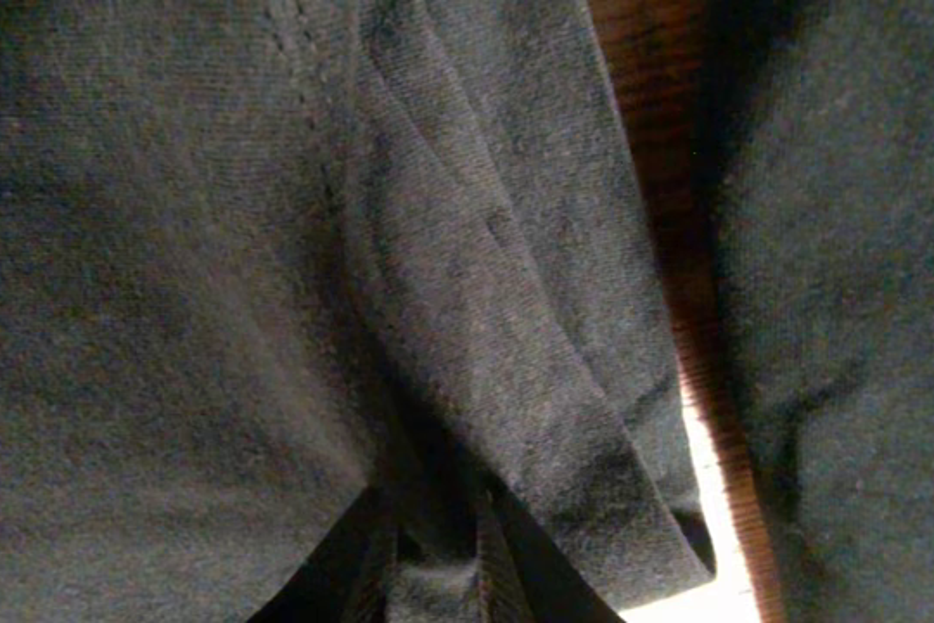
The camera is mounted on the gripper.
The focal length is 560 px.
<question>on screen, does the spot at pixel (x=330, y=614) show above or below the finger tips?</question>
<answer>below</answer>
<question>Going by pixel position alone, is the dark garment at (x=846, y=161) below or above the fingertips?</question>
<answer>above</answer>
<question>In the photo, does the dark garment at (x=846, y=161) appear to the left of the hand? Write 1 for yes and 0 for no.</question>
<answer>0</answer>
